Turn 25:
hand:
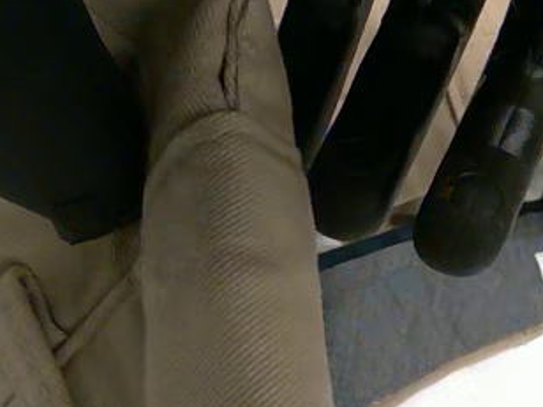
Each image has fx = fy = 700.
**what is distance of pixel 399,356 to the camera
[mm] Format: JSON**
{"value_mm": 203}

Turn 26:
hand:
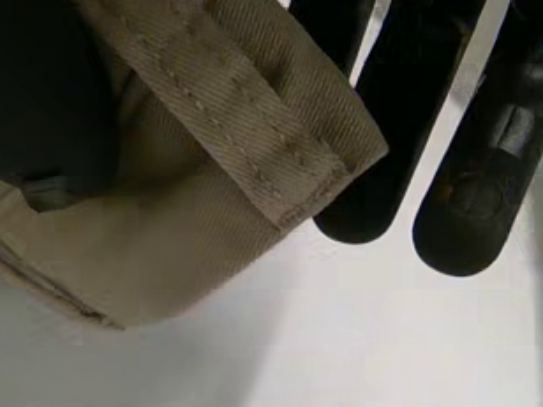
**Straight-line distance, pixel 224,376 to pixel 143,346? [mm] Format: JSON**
{"value_mm": 30}

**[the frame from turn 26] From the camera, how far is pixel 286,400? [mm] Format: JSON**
{"value_mm": 227}

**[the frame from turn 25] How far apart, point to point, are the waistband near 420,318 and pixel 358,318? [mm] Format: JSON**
{"value_mm": 23}

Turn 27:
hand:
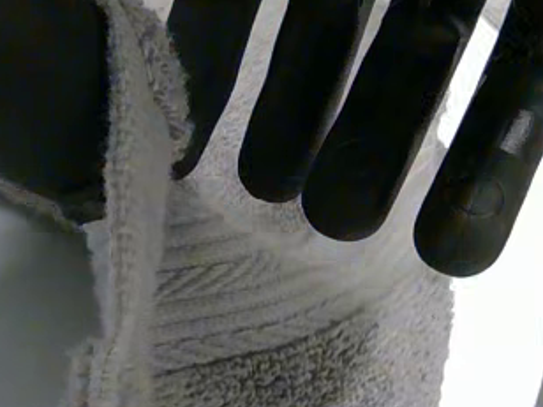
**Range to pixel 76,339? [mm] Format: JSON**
{"value_mm": 173}

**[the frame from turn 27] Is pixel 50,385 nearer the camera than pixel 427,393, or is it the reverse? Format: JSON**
{"value": "pixel 50,385"}

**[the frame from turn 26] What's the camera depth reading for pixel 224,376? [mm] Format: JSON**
{"value_mm": 214}

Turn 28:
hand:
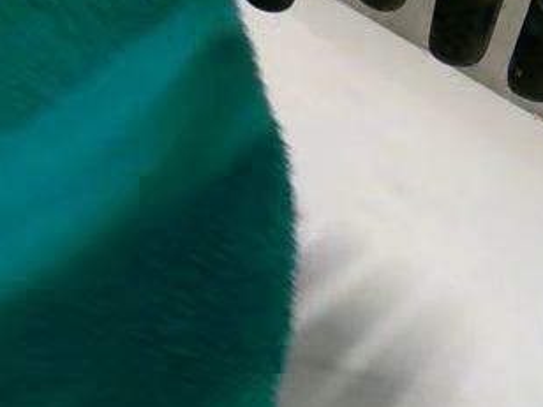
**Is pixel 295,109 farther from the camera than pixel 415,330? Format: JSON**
{"value": true}

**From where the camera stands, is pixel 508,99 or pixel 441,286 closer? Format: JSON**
{"value": "pixel 441,286"}

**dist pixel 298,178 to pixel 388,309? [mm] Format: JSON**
{"value_mm": 84}

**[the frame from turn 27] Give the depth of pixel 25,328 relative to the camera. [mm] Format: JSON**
{"value_mm": 167}

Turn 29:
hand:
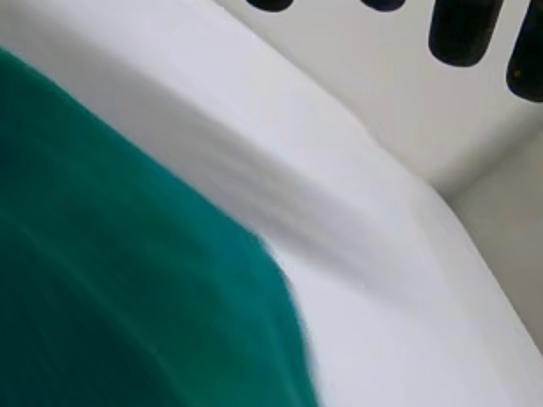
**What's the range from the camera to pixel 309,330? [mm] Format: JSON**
{"value_mm": 326}

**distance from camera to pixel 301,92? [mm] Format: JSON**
{"value_mm": 641}

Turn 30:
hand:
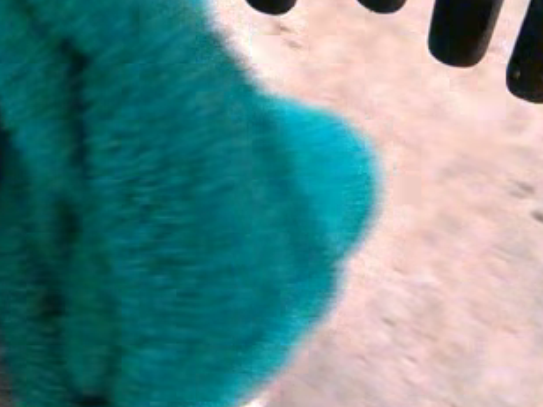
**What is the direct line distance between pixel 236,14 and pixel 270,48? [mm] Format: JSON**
{"value_mm": 41}

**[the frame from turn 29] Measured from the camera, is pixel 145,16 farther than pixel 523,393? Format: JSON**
{"value": false}

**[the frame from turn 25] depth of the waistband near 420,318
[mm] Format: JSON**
{"value_mm": 214}

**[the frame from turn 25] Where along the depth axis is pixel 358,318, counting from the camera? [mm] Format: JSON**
{"value_mm": 202}

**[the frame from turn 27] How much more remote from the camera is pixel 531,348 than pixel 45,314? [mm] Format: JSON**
{"value_mm": 132}

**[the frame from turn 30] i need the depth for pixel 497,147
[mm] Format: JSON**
{"value_mm": 537}

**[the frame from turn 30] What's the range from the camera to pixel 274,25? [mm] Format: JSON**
{"value_mm": 580}

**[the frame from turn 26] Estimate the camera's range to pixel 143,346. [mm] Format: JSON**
{"value_mm": 199}

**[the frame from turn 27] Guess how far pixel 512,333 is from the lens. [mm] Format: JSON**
{"value_mm": 303}

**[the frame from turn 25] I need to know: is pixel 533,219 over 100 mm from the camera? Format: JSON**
{"value": true}

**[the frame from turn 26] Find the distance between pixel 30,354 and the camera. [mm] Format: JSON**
{"value_mm": 174}

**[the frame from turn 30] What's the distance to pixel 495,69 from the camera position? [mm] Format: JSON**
{"value_mm": 532}

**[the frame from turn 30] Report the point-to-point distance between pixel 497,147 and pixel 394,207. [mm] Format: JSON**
{"value_mm": 91}

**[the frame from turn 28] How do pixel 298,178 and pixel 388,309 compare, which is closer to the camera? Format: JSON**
{"value": "pixel 388,309"}

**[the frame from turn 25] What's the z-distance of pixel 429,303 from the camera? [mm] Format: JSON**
{"value_mm": 218}

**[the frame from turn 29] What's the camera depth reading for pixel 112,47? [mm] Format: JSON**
{"value_mm": 384}

